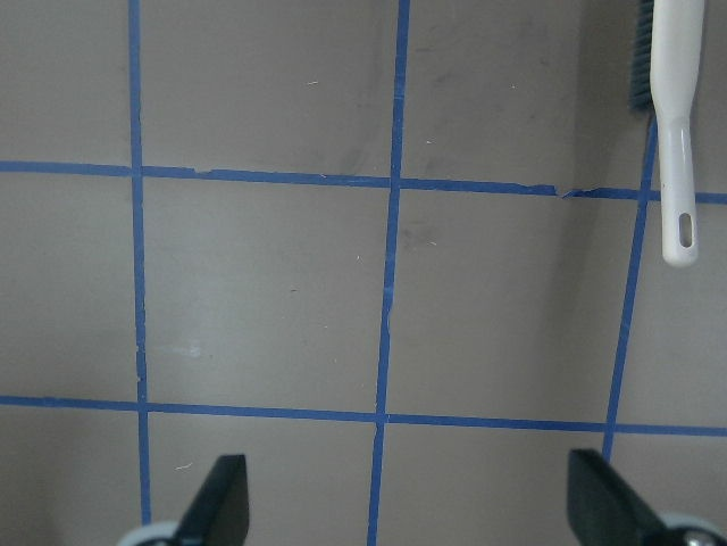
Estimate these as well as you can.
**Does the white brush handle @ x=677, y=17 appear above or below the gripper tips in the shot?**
above

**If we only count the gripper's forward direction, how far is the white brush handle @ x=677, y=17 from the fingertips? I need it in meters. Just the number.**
0.288

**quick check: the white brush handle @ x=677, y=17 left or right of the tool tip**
right

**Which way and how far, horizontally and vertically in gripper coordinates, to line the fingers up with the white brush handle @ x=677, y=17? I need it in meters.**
0.235 to the right, 0.235 up

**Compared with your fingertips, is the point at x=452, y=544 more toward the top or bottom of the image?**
bottom

